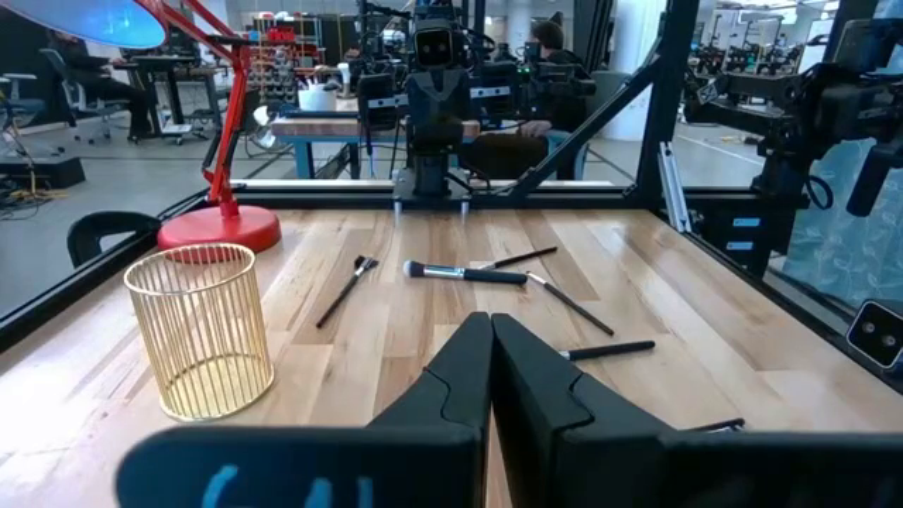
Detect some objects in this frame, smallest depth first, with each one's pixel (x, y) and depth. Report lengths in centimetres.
- gold wire basket: [198, 309], 28.8 cm
- black chair: [83, 239], 55.5 cm
- black chair: [76, 98], 420.5 cm

